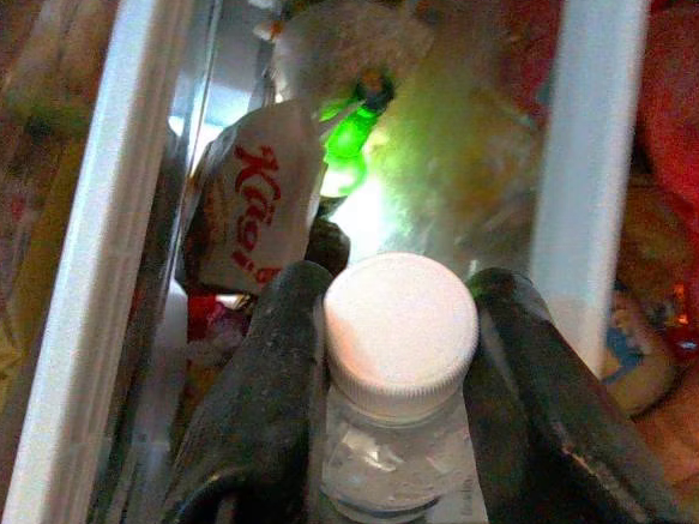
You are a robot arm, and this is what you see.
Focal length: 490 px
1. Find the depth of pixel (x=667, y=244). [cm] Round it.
26
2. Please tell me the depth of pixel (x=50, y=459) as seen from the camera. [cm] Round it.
13
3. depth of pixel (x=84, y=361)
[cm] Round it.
13
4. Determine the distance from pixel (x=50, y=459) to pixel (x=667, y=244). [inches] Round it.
11
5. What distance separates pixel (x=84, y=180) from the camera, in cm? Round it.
13
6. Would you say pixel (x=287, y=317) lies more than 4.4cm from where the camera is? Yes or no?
yes
